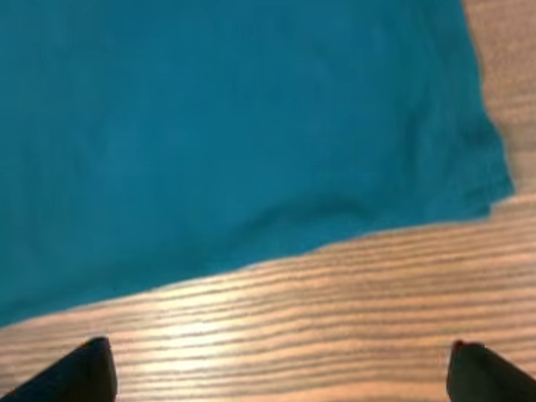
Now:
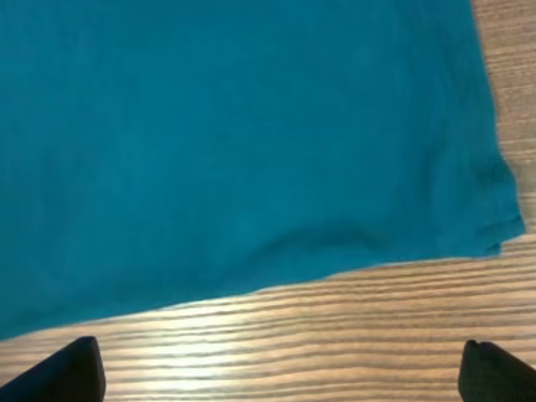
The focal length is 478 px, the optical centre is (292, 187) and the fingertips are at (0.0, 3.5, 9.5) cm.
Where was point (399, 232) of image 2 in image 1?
[386, 200]
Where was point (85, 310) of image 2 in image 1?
[76, 296]
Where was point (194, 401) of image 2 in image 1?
[191, 381]
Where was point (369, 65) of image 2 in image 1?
[349, 31]
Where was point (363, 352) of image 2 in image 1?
[357, 324]
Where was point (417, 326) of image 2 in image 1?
[410, 295]
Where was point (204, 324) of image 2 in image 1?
[197, 304]
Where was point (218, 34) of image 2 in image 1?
[196, 7]
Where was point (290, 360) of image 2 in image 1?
[284, 335]
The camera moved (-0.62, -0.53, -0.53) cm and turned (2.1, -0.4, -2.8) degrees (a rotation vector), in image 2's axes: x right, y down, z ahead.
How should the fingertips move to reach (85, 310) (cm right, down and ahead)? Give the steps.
In image 1: (76, 296)
Lens distortion: small, but the point shifts too little to triangulate reliably
Depth ≈ 30.6 cm
Right of the camera = (x - centre x) · depth / focal length = (85 - 292) · 30.6 / 478 = -13.3 cm
Down from the camera = (y - centre y) · depth / focal length = (310 - 187) · 30.6 / 478 = 7.9 cm
From the fingertips = (right, down, depth) - fingertips = (-13.3, 7.9, 30.6) - (0.0, 3.5, 9.5) = (-13.3, 4.4, 21.1) cm
Is that point where the fingertips would close? no
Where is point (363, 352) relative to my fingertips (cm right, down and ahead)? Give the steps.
In image 1: (357, 324)
Lens distortion: small
Corrected for the turn = (357, 324) rotated by (-2.1, 0.4, 2.8) degrees = (354, 346)
Shift in x = 354 - 363 = -9 px, too small to triangulate
Depth ≈ 27.4 cm
Right of the camera = (x - centre x) · depth / focal length = (363 - 292) · 27.4 / 478 = 4.1 cm
Down from the camera = (y - centre y) · depth / focal length = (352 - 187) · 27.4 / 478 = 9.5 cm
From the fingertips = (right, down, depth) - fingertips = (4.1, 9.5, 27.4) - (0.0, 3.5, 9.5) = (4.1, 6.0, 17.9) cm
Is that point where the fingertips would close? no
